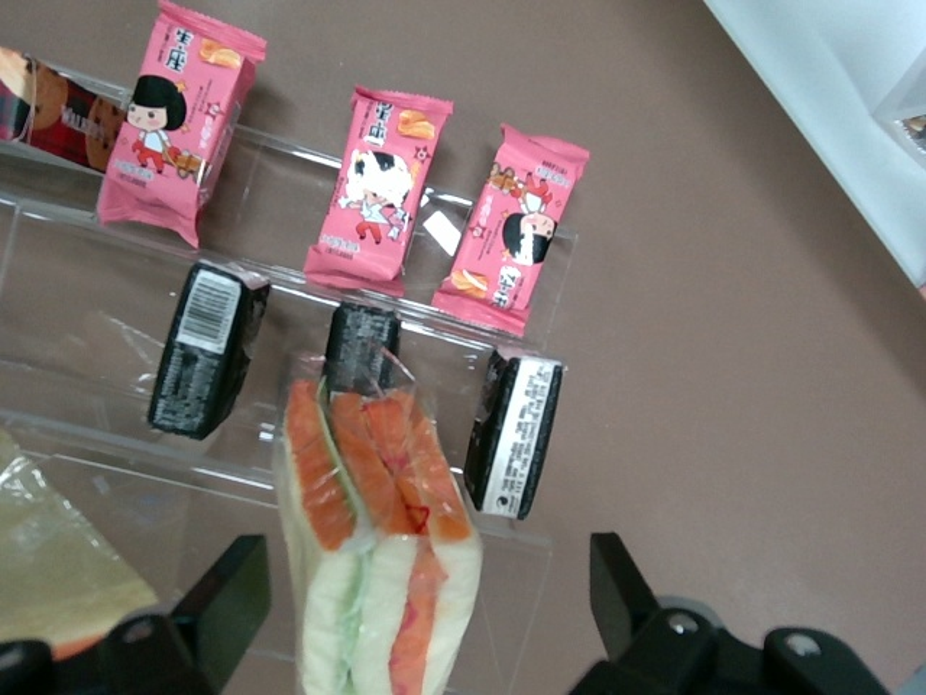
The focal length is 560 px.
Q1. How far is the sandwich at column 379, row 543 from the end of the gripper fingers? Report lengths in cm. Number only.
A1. 2.1

